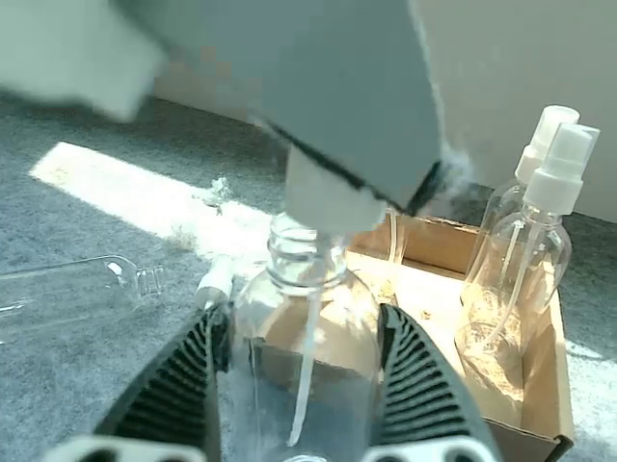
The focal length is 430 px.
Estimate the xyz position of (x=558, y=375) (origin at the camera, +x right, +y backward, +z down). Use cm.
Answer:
(11.7, -21.5, 7.1)

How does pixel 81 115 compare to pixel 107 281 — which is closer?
pixel 107 281

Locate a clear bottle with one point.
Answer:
(290, 395)

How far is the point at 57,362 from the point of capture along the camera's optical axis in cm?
24.8

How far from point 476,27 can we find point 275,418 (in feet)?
1.235

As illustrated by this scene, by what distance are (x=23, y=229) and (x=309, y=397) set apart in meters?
0.334

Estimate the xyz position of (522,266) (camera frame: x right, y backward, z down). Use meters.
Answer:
(0.109, -0.237, 0.019)

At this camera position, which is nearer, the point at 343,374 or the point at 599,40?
the point at 343,374

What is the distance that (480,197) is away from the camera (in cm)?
42.5

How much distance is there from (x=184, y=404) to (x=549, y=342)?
0.713 ft

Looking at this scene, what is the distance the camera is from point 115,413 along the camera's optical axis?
7.9 cm

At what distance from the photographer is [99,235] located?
13.53 inches

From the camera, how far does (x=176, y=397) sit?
8.7 cm

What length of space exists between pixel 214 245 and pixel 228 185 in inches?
3.74

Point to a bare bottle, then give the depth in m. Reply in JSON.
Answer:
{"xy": [67, 290], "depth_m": 0.294}

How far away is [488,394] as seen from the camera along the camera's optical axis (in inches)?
9.68

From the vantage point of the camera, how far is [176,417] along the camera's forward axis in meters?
0.083

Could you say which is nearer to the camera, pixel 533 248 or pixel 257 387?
pixel 257 387

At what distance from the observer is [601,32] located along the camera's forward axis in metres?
0.339
